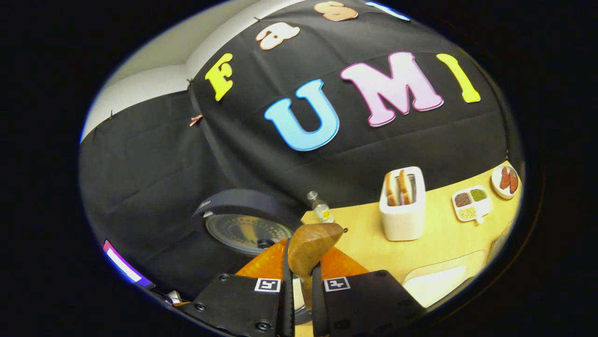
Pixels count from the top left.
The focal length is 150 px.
Does the camera see point x=210, y=256 from a shorter distance than point x=205, y=128? Return JSON.
Answer: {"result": true}
What distance is the wooden spoon at x=311, y=245 from the camera at in centimeters? Return JSON.
Answer: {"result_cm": 8.2}
Out of the white chopstick holder at x=404, y=216 and point x=246, y=86, which one is the farther away? Return JSON.
Answer: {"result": "point x=246, y=86"}
Can you tell if point x=284, y=251 is more than 5 centimetres away from the camera? Return JSON.
Answer: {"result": true}
Can you tell me which is farther away, point x=345, y=248 or point x=407, y=264? Return JSON.
Answer: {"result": "point x=345, y=248"}
the depth at point x=351, y=137 in centimeters? Return JSON.
Answer: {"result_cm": 59.9}
